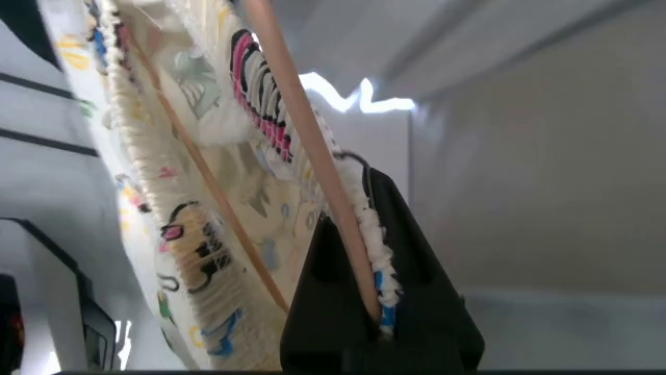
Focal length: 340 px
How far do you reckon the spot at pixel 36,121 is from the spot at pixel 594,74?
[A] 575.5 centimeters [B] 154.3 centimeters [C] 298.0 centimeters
B

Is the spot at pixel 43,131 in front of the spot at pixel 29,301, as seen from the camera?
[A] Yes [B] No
B

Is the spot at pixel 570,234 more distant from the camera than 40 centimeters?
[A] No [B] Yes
B

